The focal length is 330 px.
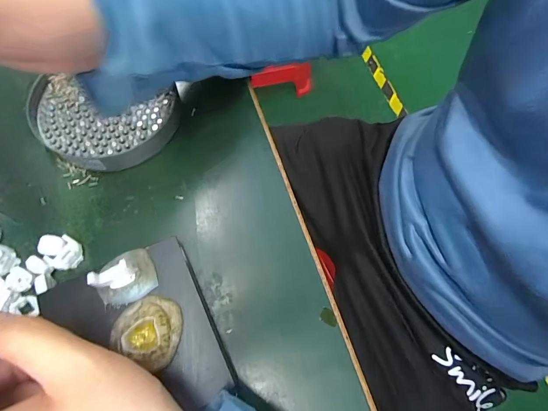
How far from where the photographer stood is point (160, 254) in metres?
0.220

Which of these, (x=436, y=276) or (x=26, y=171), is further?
(x=436, y=276)

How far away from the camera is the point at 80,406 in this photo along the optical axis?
0.128m

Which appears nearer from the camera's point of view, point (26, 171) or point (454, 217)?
point (26, 171)

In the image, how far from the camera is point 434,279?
0.342m

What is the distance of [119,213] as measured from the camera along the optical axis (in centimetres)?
25.0

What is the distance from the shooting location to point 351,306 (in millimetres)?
420

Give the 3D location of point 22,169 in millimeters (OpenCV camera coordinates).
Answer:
(-197, -28, 257)

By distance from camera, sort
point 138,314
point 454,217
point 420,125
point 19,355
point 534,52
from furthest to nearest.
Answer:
point 420,125, point 454,217, point 534,52, point 138,314, point 19,355

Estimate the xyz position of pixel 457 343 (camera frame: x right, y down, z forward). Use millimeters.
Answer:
(207, 155, 369)

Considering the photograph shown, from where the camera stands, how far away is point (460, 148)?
0.307 meters

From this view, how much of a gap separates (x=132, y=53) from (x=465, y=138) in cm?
28.5

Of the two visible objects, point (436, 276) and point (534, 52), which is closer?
point (534, 52)

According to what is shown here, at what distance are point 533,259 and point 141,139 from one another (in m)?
0.310

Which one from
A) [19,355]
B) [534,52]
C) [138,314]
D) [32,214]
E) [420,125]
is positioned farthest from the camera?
[420,125]

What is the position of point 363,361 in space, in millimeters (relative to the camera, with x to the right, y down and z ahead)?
(104, 181, 379)

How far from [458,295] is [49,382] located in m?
0.343

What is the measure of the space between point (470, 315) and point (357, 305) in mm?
128

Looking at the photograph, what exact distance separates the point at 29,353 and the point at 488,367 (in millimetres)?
427

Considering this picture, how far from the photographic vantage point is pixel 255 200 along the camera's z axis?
470 millimetres

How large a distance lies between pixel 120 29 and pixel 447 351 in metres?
0.434

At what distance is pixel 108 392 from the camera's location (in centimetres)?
13.5

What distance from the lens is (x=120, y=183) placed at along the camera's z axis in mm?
262
